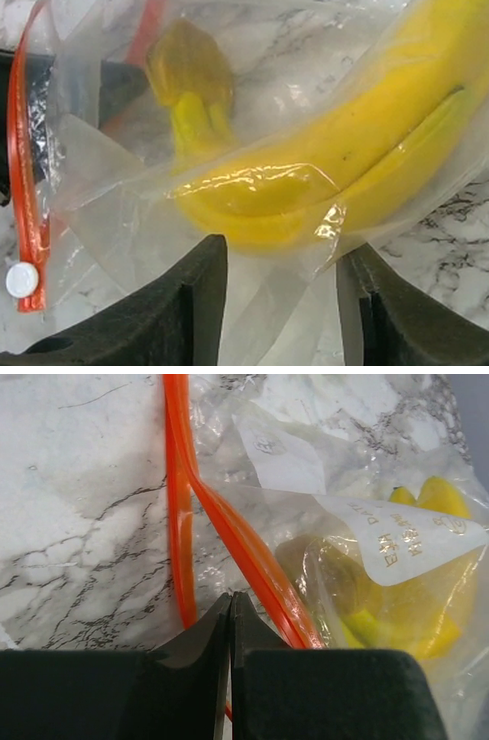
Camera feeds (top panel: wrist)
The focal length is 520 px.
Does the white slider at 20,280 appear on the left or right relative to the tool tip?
left
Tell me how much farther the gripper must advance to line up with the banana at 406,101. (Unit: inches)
1.8 inches
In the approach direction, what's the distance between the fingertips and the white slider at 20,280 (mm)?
28 millimeters
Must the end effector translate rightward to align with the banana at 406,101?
yes
